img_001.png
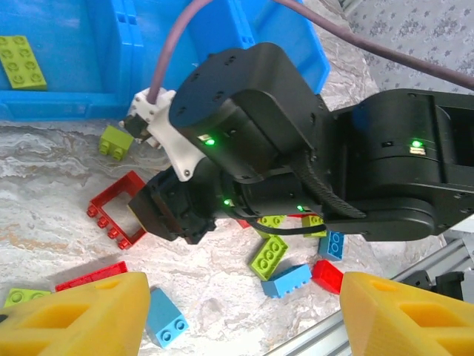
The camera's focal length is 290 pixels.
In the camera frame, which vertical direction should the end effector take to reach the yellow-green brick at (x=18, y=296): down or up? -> down
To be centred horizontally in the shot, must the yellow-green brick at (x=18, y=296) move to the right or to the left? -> right
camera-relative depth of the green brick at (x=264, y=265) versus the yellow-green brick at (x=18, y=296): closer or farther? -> farther
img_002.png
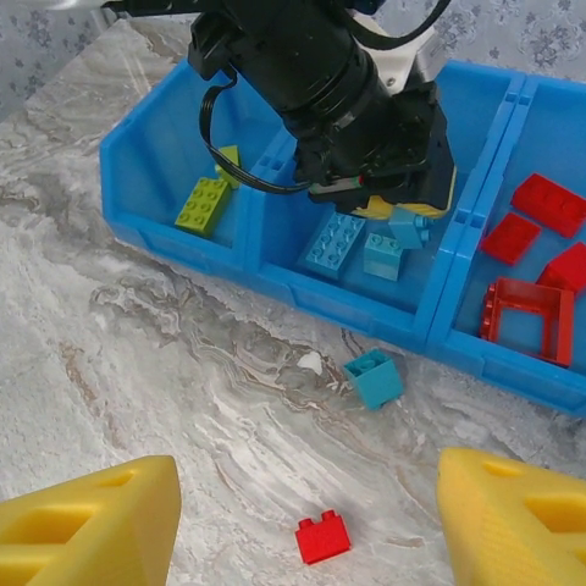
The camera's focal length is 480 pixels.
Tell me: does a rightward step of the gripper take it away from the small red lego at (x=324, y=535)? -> Nope
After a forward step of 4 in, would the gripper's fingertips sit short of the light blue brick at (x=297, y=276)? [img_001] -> Yep
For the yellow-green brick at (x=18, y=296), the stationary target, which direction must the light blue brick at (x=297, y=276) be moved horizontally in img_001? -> left
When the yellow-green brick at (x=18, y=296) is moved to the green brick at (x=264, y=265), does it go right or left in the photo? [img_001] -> right
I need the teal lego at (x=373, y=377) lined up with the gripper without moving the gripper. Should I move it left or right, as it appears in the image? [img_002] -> left
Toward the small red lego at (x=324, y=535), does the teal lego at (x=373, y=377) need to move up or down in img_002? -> down
